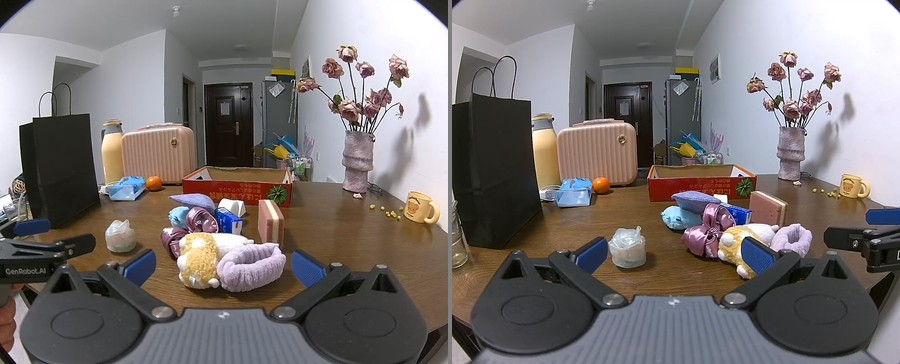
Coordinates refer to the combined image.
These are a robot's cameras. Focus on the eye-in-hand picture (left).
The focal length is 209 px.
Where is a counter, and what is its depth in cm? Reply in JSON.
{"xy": [336, 238], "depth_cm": 40.4}
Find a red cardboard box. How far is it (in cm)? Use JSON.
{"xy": [238, 190], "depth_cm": 59.9}
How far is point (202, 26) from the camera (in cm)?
239.1
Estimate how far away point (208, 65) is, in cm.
413.4
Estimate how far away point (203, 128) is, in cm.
486.7
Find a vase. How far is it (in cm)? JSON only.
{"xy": [358, 162], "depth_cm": 66.2}
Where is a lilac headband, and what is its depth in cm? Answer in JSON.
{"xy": [249, 266], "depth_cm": 25.8}
